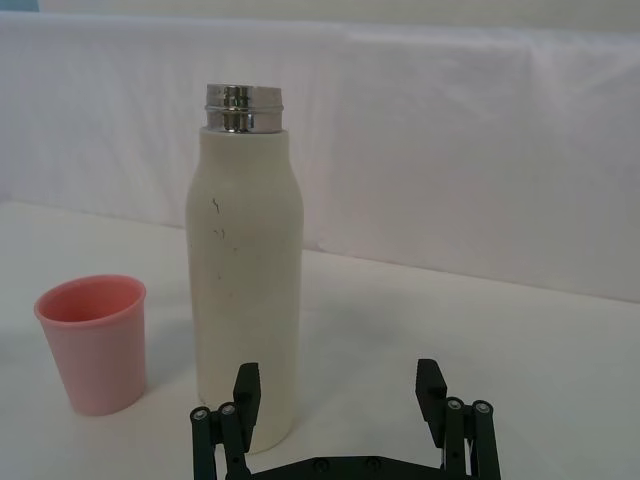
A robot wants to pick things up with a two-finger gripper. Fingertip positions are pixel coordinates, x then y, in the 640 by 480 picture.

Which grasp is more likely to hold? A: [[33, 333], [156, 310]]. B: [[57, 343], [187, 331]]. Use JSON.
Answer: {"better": "A", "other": "finger_hits_object"}

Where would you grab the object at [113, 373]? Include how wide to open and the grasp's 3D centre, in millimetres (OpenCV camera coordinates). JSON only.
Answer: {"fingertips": [[23, 350], [164, 317]], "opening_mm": 90, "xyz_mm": [-162, 62, 282]}

